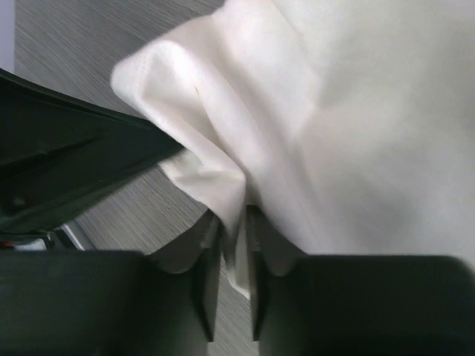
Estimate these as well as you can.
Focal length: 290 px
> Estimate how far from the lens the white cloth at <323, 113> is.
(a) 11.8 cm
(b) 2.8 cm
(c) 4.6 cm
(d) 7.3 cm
(a)
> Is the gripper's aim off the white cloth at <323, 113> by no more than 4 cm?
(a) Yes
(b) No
(b)
